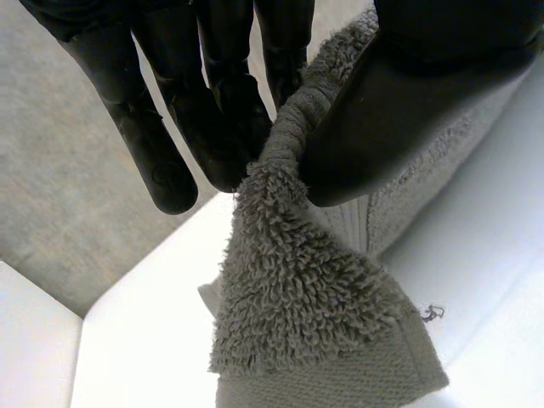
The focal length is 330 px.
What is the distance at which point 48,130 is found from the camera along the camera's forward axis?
0.53m

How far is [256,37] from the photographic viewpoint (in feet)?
2.13

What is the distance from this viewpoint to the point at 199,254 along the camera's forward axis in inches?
20.68

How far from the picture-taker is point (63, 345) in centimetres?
49.4

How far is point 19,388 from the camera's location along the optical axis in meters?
0.38

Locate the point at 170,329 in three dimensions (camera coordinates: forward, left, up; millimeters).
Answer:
(417, 129, -154)

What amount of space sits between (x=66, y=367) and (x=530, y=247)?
1.833ft

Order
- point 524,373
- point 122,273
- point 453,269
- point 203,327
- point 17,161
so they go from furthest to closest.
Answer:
point 122,273 → point 17,161 → point 203,327 → point 453,269 → point 524,373

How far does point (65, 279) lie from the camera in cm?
58.7

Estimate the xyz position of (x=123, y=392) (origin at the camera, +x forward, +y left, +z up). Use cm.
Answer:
(37.6, 17.0, -21.1)

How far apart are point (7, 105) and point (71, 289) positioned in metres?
0.32

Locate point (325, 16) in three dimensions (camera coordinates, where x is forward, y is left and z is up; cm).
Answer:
(70.4, -11.1, 40.5)

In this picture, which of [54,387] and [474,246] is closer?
[474,246]

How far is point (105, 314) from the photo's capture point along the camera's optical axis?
0.55m

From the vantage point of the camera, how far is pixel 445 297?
24.5cm

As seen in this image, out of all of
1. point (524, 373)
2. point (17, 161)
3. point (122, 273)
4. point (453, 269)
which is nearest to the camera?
point (524, 373)

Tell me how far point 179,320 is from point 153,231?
0.26m

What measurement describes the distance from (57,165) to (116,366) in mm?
340

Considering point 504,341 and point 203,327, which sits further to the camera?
point 203,327

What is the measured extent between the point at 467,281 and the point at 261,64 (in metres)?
0.57

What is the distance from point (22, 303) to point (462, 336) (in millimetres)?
575

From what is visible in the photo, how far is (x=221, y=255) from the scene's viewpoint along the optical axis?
48.4cm

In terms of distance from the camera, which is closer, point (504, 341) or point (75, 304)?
point (504, 341)
